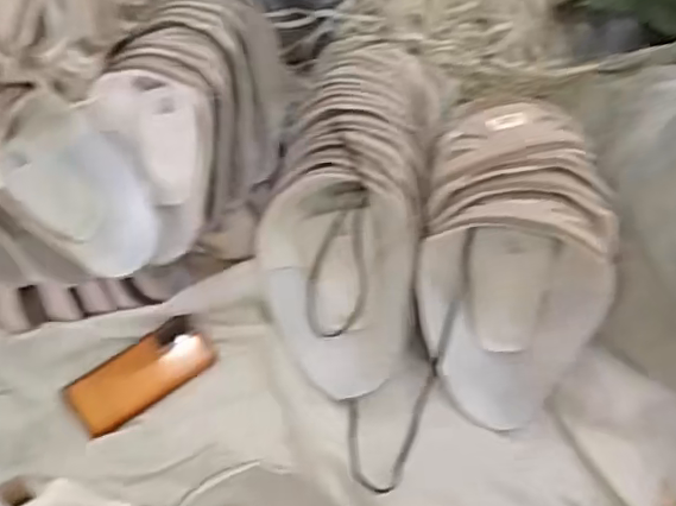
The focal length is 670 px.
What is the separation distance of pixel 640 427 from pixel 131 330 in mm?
594

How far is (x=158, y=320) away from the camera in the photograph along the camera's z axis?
79.4cm

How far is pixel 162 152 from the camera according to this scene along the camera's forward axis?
0.805 m

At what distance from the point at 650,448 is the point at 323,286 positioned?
40.9 centimetres

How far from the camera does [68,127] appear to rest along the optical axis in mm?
773

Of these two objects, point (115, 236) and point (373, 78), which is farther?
point (373, 78)

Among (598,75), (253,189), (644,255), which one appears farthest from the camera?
(598,75)

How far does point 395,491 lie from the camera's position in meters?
0.693

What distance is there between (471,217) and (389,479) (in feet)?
0.966

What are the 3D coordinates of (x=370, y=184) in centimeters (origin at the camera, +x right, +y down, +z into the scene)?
(3.4, -7.4, 73.2)

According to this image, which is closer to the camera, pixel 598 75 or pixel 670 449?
pixel 670 449

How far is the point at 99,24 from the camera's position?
0.654 m

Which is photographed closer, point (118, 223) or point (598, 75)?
point (118, 223)

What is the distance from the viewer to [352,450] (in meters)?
0.723

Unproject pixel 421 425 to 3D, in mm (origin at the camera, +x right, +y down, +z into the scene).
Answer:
(94, 198, 761)

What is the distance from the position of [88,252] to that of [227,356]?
0.204 m

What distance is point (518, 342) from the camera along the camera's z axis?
2.495ft

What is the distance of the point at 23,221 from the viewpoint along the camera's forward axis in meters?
0.686

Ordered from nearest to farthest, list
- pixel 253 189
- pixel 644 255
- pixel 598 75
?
pixel 644 255
pixel 253 189
pixel 598 75

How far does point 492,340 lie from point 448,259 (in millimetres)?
104

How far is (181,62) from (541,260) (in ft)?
1.480

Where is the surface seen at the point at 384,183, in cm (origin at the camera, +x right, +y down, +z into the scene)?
(5.0, -7.5, 73.1)

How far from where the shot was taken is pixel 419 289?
761mm
